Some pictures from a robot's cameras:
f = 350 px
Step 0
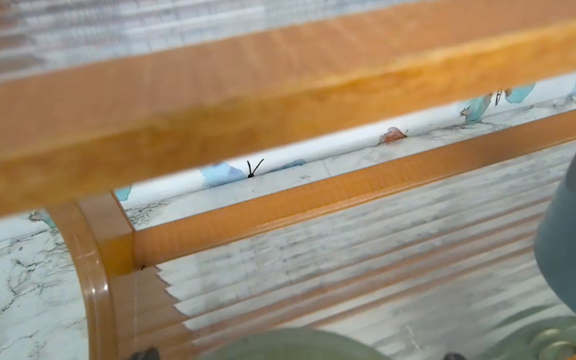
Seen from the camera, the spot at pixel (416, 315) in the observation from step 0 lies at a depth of 318 millimetres.
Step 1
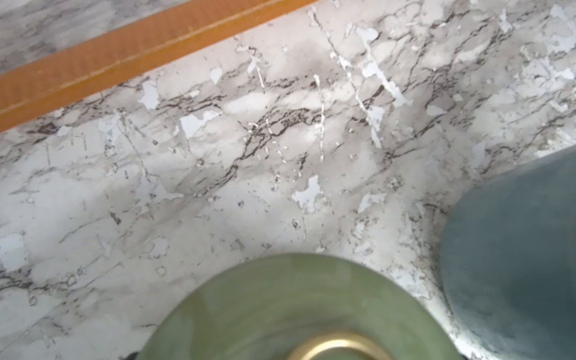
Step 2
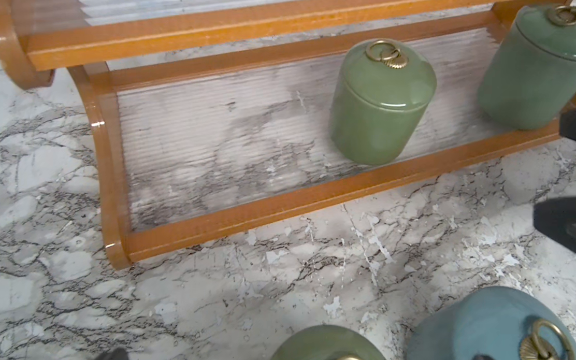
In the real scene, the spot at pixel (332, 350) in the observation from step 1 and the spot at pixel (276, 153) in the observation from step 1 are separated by 104 millimetres, point to point.
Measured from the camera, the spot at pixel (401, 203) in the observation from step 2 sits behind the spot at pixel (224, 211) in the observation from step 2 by 43 millimetres.
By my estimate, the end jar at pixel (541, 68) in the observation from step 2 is 296 millimetres from the camera.
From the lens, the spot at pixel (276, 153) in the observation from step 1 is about 156 millimetres away.
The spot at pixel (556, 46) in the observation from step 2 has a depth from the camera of 286 millimetres.
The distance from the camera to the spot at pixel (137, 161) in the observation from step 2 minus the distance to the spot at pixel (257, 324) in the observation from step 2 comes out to 55 millimetres.
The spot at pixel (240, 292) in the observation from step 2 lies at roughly 271 millimetres from the camera.
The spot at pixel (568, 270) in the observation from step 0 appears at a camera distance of 152 millimetres.
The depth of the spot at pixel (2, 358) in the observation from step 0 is 310 millimetres.
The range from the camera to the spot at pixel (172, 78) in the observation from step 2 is 356 millimetres.
